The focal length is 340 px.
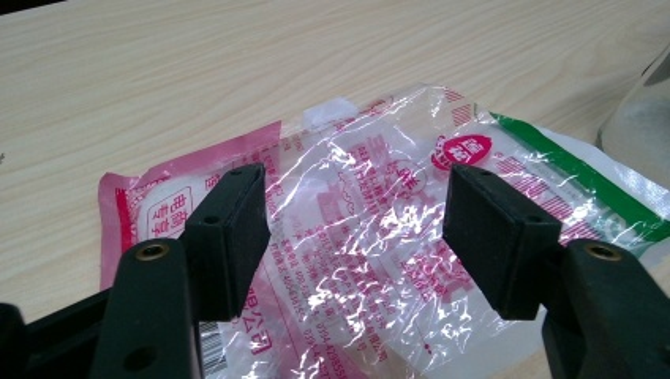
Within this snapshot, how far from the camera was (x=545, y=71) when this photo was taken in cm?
26.2

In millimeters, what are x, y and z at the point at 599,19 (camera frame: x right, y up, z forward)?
(241, 155, 310)

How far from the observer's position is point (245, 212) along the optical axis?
8.2 cm

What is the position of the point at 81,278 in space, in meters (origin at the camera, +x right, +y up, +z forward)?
(-0.123, -0.043, 0.166)

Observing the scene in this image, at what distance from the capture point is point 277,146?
16.0 centimetres

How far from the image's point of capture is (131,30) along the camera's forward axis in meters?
0.306

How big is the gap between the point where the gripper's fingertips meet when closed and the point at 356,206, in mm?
37

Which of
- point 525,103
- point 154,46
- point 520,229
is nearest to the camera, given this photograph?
point 520,229

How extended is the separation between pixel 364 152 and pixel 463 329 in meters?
0.081

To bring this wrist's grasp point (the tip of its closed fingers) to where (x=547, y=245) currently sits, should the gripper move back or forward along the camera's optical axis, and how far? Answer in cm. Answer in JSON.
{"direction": "back", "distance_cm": 4.0}

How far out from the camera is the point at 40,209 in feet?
0.624

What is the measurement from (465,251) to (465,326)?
43 mm

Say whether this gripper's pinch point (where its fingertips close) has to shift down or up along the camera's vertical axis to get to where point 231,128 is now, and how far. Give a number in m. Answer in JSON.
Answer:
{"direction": "up", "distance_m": 0.042}

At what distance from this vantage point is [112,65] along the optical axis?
0.274 m

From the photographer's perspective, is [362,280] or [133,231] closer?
[362,280]

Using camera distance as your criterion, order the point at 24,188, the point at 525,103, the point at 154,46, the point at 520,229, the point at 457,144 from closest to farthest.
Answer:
the point at 520,229 → the point at 457,144 → the point at 24,188 → the point at 525,103 → the point at 154,46

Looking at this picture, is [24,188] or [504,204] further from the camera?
[24,188]

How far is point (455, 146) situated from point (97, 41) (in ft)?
1.032

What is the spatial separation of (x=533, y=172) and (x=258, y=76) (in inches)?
7.92

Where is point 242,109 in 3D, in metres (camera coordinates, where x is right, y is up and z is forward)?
(-0.064, 0.056, 0.239)

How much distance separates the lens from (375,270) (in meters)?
0.137

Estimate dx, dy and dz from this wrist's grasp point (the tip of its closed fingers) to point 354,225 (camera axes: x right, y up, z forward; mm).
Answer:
(-1, -13, 35)

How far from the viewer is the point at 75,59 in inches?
10.99

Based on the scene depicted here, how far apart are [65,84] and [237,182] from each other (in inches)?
10.27

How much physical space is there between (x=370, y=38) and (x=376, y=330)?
248 mm

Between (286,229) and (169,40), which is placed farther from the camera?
(169,40)

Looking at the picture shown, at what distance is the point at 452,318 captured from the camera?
0.405 ft
